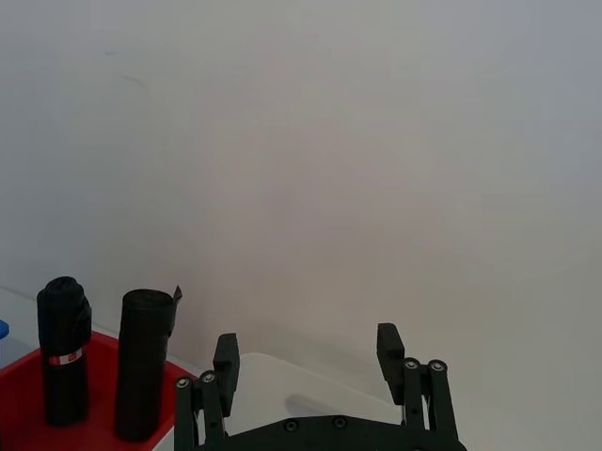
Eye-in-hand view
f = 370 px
farther from viewpoint the point at (526, 37) vs the point at (434, 274): the point at (434, 274)
the point at (434, 274)–the point at (526, 37) distance: 231mm
Euclidean distance the point at (523, 133) to the point at (229, 162): 293mm
